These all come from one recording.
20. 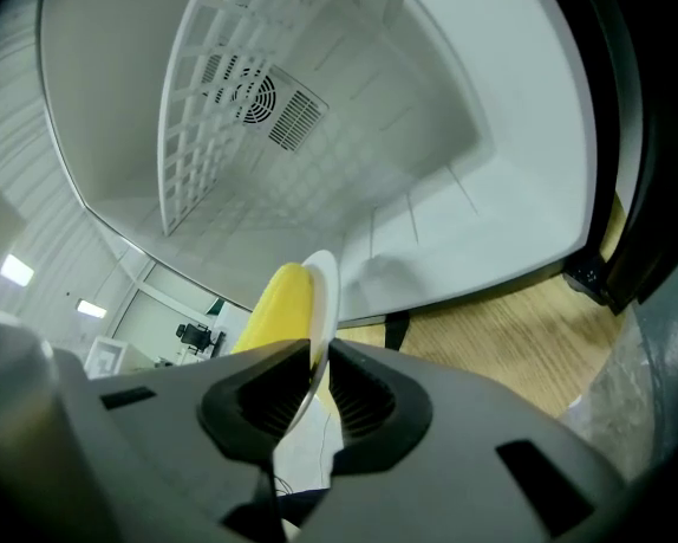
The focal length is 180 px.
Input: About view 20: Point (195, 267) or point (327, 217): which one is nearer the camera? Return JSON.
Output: {"estimate": "point (195, 267)"}
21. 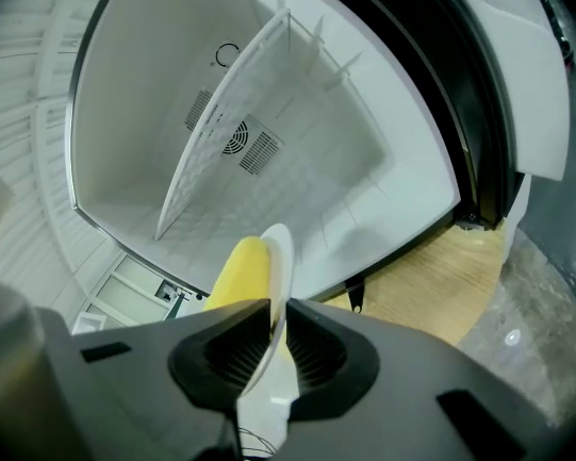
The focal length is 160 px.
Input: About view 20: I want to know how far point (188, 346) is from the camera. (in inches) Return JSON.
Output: {"estimate_in": 113.4}
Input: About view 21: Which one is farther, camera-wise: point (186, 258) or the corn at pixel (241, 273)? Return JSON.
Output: {"estimate": "point (186, 258)"}
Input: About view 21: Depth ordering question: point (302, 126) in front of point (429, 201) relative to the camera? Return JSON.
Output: {"estimate": false}
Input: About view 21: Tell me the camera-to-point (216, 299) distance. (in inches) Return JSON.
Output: {"estimate_in": 4.8}
